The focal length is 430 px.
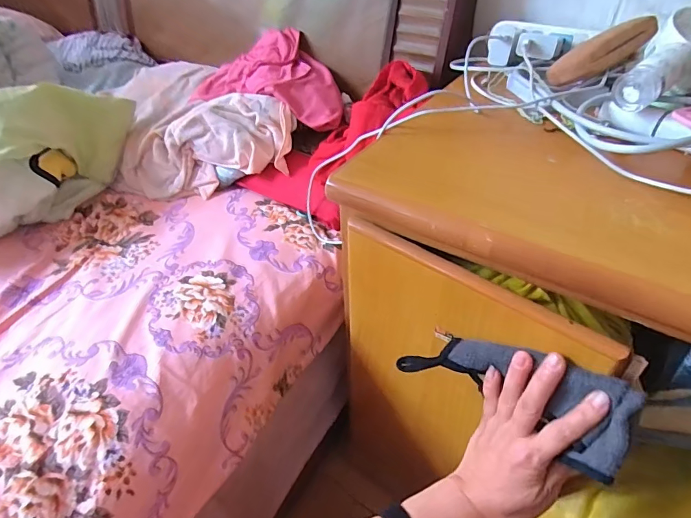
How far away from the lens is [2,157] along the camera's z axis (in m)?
0.631

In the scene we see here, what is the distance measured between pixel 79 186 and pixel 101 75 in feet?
1.104

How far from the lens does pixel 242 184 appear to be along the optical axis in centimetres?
74.0

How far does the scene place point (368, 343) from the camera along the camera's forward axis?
569mm

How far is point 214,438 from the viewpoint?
19.65 inches

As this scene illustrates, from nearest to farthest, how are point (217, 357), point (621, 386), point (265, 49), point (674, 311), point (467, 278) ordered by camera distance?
point (674, 311) → point (621, 386) → point (467, 278) → point (217, 357) → point (265, 49)

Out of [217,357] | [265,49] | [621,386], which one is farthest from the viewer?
[265,49]

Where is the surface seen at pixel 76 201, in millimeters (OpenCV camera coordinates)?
(-462, -98, 744)

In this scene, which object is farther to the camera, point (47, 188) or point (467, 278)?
point (47, 188)

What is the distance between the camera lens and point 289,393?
0.596 meters

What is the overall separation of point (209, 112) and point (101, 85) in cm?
40.5

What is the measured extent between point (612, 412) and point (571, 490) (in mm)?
247

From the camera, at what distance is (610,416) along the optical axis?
343 mm

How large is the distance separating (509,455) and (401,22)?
0.627m

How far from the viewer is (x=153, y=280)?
1.914 ft

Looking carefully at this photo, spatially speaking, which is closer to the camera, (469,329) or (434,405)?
(469,329)

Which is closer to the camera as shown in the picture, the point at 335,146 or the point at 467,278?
the point at 467,278

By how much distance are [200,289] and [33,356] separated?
202 mm

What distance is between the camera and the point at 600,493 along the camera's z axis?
1.657 ft

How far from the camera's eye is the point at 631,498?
488 millimetres

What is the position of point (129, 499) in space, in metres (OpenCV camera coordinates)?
(-0.211, 0.236, 0.425)

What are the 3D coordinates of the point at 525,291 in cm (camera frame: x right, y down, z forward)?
(17.7, 3.2, 42.6)

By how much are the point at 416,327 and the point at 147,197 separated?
542mm
